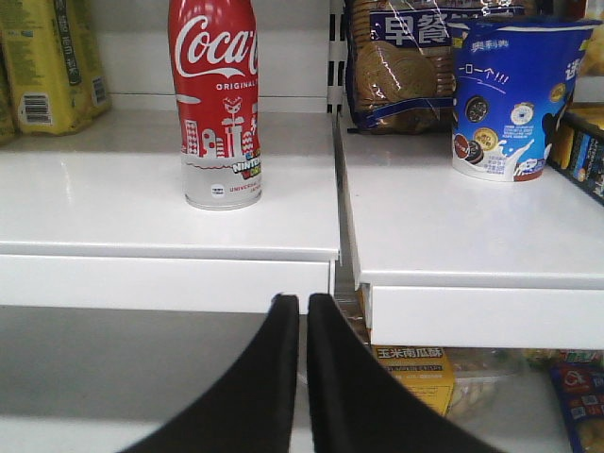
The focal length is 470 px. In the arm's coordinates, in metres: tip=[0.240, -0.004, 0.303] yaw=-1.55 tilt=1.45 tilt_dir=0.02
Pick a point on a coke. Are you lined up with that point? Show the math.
Coke: at (212, 38)
Going straight down, the gripper lands at: (302, 446)
Gap right in the image ≈ -0.047 m
Gap up in the image ≈ 0.179 m
Image right, in the arm's axes = (cos(yaw), sin(yaw)) = (cos(-1.55), sin(-1.55)) = (0.021, -1.000)
Image up, in the arm's axes = (-sin(yaw), cos(yaw)) = (1.000, 0.021)
Move = gap right × image right + gap up × image up = -0.047 × (0.021, -1.000) + 0.179 × (1.000, 0.021) = (0.178, 0.051) m
Goal = tip + move = (0.240, -0.004) + (0.178, 0.051) = (0.418, 0.047) m
Length of the move = √(0.178² + 0.051²) = 0.185 m
Lined up (within 0.02 m)? 0.185 ≥ 0.02, so no
